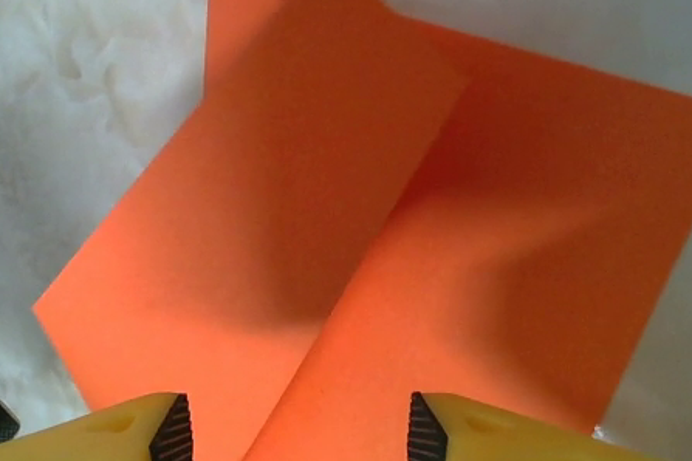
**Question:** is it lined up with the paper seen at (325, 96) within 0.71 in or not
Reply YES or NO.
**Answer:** NO

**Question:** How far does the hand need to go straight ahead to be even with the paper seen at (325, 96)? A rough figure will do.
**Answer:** Looks like 3 cm.

